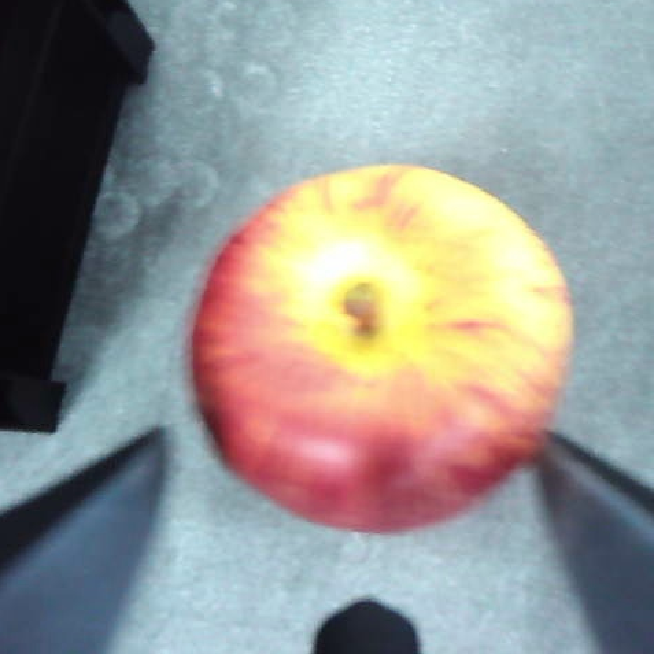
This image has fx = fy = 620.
the apple width: 2.6 inches.
the apple camera distance: 4.1 inches.
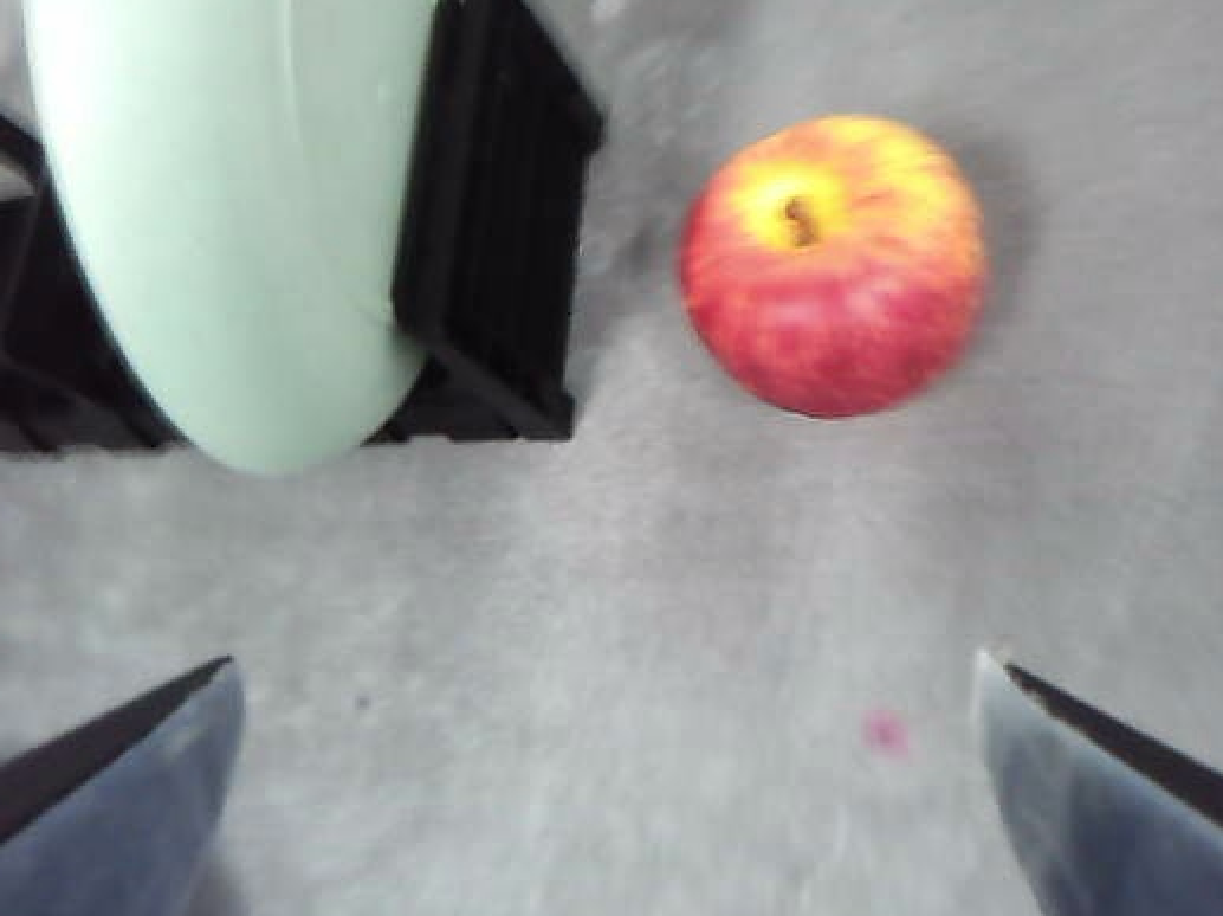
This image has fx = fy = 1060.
the apple camera distance: 9.8 inches.
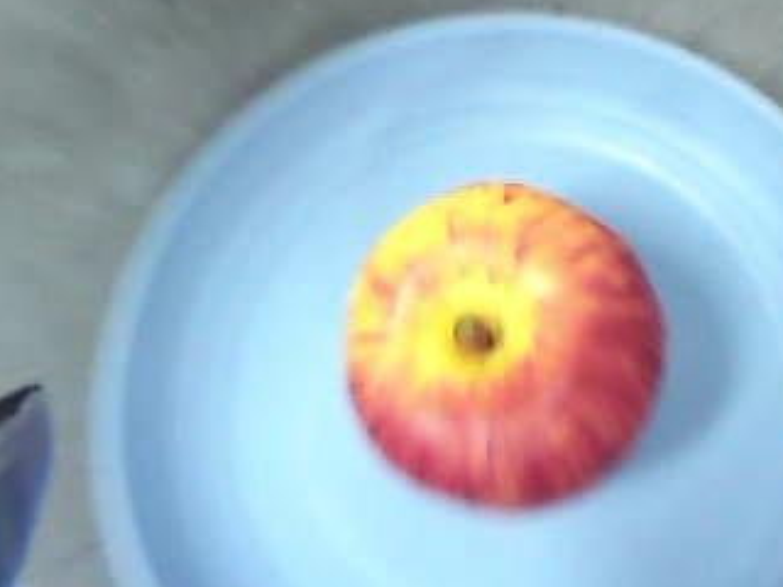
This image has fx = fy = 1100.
the apple camera distance: 8.5 inches.
